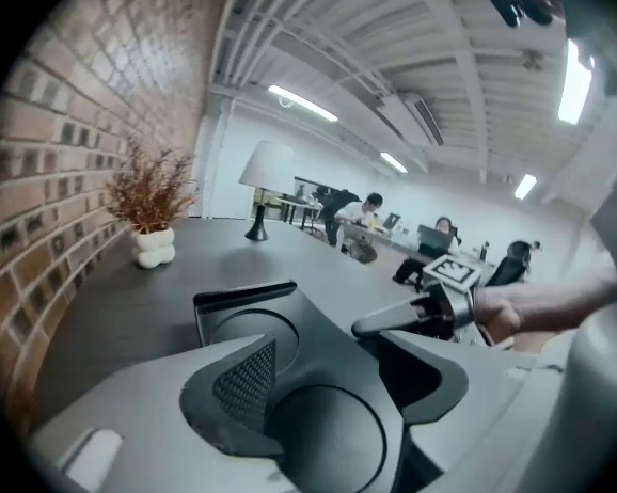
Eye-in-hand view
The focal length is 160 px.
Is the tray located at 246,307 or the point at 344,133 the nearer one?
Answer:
The tray located at 246,307.
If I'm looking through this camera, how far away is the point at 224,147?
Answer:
About 2.75 m.
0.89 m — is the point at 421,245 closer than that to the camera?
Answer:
No.
